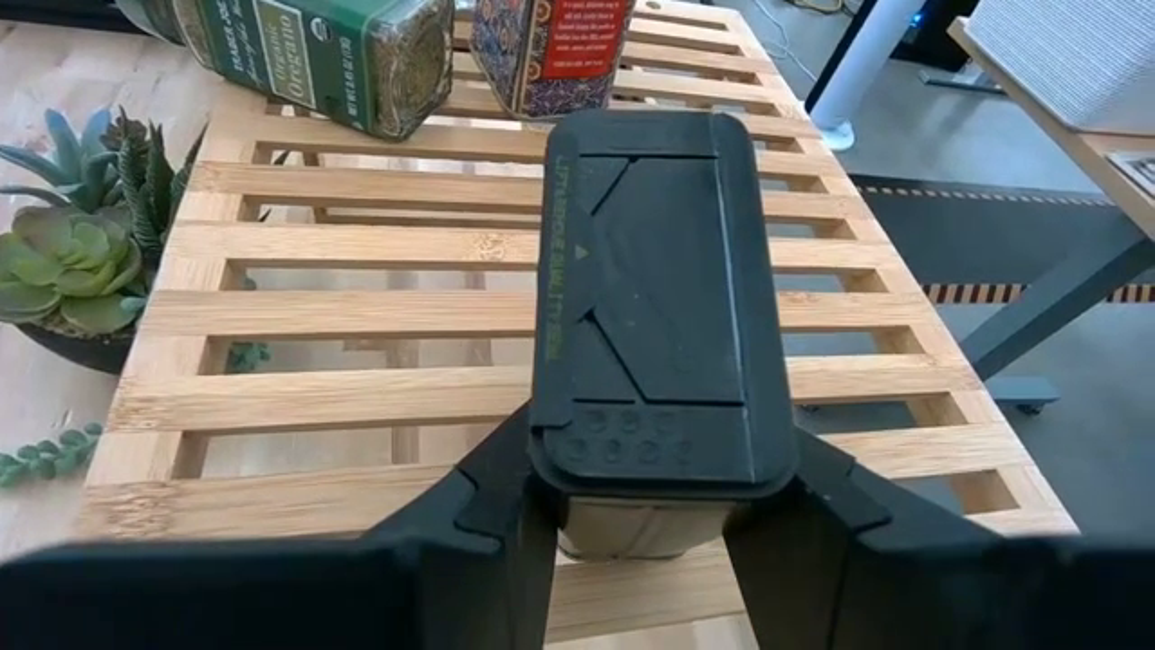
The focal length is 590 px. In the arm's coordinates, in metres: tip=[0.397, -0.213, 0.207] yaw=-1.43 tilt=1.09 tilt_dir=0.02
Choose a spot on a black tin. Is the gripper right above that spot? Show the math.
Black tin: pixel (659, 298)
Going straight down, the gripper lands at: (631, 421)
Offset right in the image ≈ -0.010 m (as if seen from straight overhead; perspective puts the point's pixel right of the landing spot)
Offset up in the image ≈ -0.009 m (as if seen from straight overhead; perspective puts the point's pixel above the landing spot)
Image right, in the arm's axes = (cos(yaw), sin(yaw)) = (cos(-1.43), sin(-1.43)) = (0.140, -0.990)
Image up, in the arm's axes = (-sin(yaw), cos(yaw)) = (0.990, 0.140)
Move = offset right × image right + offset up × image up = -0.010 × (0.140, -0.990) + (-0.009) × (0.990, 0.140) = (-0.010, 0.009) m
Target = tip + move = (0.397, -0.213) + (-0.010, 0.009) = (0.387, -0.204) m
Distance to move = √((-0.010)² + 0.009²) = 0.013 m
Lined up (within 0.02 m)? 0.013 < 0.02, so yes
